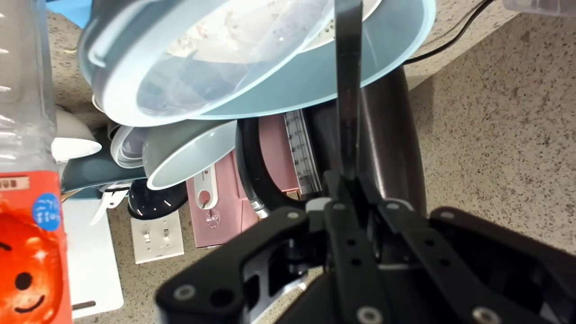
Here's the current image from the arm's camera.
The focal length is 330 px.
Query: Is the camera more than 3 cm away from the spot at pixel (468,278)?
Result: yes
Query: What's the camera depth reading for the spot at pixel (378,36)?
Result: The depth is 25.6 cm.
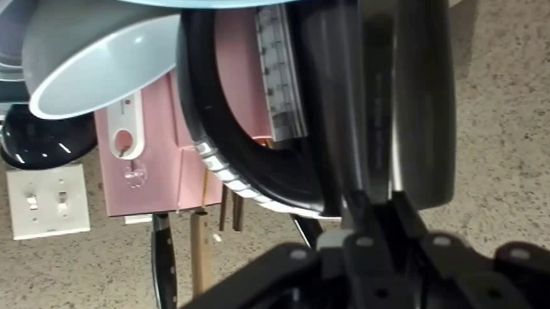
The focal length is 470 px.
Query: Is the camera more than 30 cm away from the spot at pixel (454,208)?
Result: yes
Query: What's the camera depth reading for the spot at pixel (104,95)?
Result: The depth is 42.9 cm.
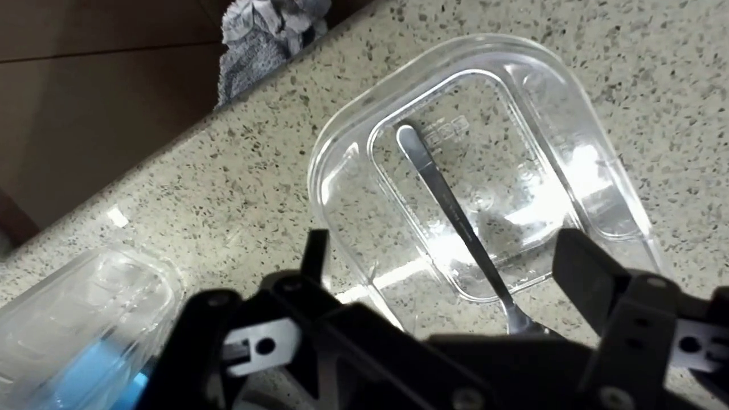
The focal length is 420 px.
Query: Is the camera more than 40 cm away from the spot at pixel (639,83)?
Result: no
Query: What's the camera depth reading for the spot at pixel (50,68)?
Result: The depth is 51.1 cm.
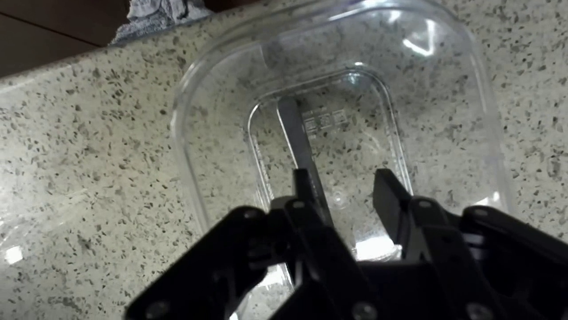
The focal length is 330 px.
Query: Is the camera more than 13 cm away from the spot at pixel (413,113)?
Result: yes
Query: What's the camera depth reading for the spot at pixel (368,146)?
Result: The depth is 21.2 cm.
